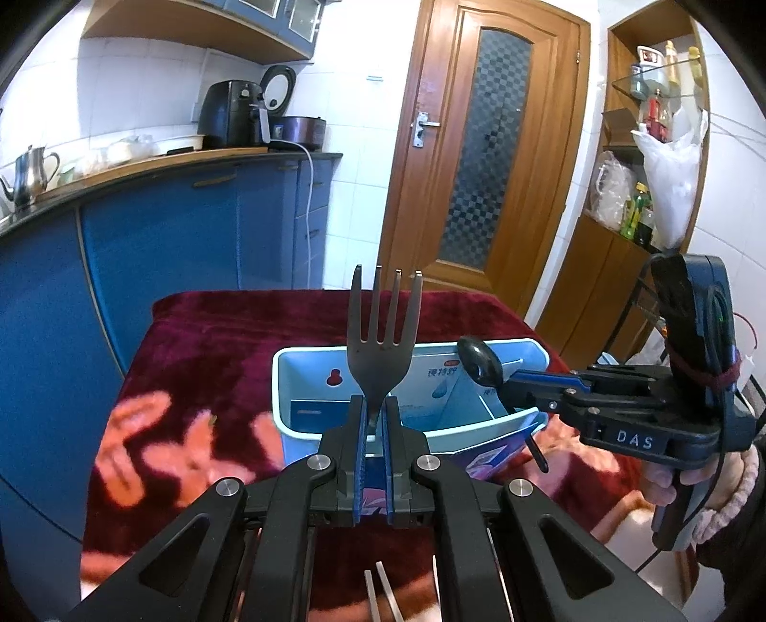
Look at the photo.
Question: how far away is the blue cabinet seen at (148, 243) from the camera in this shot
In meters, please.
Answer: 0.445

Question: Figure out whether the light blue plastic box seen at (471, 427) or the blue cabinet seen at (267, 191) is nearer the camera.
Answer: light blue plastic box

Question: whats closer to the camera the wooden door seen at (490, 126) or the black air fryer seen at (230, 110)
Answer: black air fryer

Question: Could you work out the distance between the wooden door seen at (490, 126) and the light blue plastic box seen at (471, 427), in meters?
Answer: 1.421

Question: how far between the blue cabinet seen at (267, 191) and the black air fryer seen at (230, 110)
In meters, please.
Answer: 0.359

